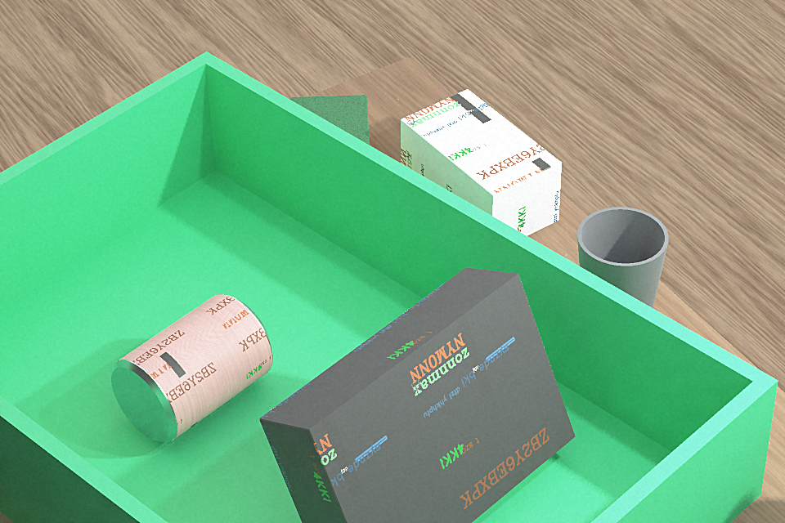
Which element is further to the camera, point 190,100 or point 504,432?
point 190,100

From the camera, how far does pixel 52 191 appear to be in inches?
68.60

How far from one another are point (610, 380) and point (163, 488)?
352 mm

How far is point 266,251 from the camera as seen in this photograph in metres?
1.806

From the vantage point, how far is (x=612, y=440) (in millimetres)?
1633

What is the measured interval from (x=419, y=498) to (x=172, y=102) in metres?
0.475

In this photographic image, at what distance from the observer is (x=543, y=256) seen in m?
1.619

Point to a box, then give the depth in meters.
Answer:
[483,161], 1.795 meters

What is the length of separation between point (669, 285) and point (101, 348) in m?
1.500

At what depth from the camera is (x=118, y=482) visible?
160.6cm

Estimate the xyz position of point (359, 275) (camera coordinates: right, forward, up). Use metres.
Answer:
(-0.028, 1.781, -0.012)

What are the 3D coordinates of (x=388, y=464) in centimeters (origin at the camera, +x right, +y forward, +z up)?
(-0.3, 148.2, -14.2)

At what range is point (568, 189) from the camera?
3.243 m

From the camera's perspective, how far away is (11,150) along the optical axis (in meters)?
3.335

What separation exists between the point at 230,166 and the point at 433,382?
439 mm

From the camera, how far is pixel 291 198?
1825 millimetres

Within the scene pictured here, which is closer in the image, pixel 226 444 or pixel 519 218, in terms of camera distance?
pixel 226 444

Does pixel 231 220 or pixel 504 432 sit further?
pixel 231 220
